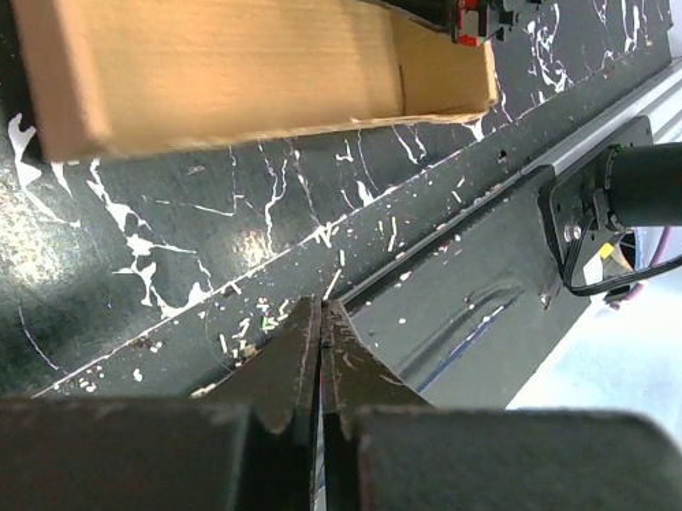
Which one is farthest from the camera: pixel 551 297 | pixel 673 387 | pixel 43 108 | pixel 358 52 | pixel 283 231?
pixel 673 387

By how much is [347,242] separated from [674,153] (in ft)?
0.882

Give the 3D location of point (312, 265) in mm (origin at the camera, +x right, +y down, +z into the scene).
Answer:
(-14, 5, 258)

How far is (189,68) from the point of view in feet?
0.654

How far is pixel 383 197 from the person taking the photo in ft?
0.961

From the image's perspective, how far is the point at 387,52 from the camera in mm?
270

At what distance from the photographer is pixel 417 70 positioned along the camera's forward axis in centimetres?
27.2

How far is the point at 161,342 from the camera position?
0.212 m

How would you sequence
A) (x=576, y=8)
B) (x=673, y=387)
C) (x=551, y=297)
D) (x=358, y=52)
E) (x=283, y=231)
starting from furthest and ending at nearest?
(x=673, y=387) → (x=576, y=8) → (x=551, y=297) → (x=358, y=52) → (x=283, y=231)

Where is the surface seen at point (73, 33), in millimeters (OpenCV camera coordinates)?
(-75, -62, 142)

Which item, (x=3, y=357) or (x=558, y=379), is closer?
(x=3, y=357)

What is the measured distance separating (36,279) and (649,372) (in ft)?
1.770

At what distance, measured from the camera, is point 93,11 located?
6.85 inches

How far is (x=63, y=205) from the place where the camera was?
0.566 ft

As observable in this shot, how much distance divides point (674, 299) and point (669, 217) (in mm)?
219

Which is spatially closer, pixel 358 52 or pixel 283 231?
pixel 283 231

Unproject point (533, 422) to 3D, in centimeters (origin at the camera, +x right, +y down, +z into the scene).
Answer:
(1.4, 1.2, 3.8)

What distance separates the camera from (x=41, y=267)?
0.554 ft

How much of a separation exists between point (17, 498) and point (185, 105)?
0.617ft

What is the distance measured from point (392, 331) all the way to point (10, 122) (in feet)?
0.451

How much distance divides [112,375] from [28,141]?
3.55 inches

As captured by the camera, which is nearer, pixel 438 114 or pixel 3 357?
pixel 3 357

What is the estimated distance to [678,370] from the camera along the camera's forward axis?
578 millimetres
